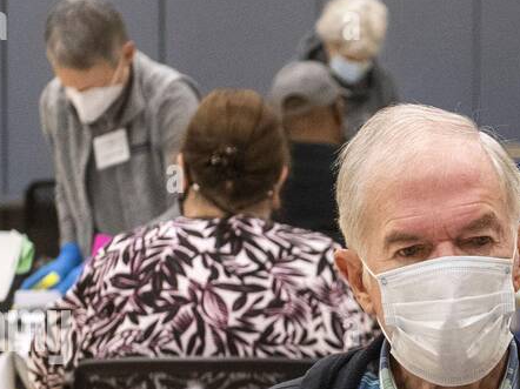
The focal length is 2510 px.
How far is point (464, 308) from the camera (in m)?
2.494
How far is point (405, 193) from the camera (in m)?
2.519
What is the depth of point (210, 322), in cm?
343.2
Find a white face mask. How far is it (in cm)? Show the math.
Location: (448, 316)
Opposite edges: (386, 335), (513, 297)
Span in the image = √((513 − 386)² + (335 − 297)²) = 133 px
Physical span ≈ 13.2 cm
Distance = focal length × physical span ÷ span in the image = 2510 × 13.2 ÷ 133 = 249.1 cm
